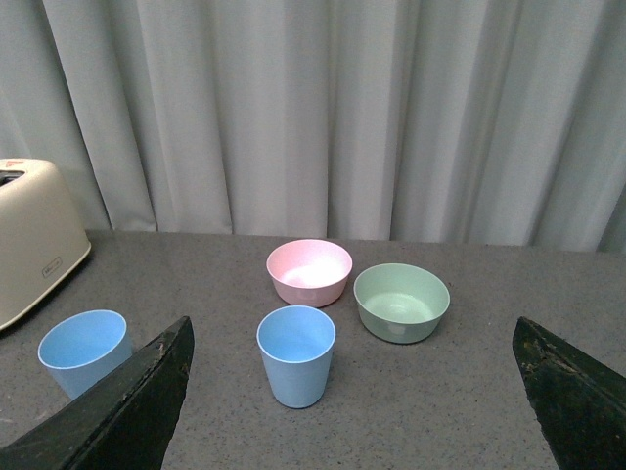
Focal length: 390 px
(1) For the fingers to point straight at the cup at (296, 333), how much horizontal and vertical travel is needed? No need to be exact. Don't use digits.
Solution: Left three centimetres, down twenty-three centimetres
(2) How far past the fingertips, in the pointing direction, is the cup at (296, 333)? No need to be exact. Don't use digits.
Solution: Twenty-four centimetres
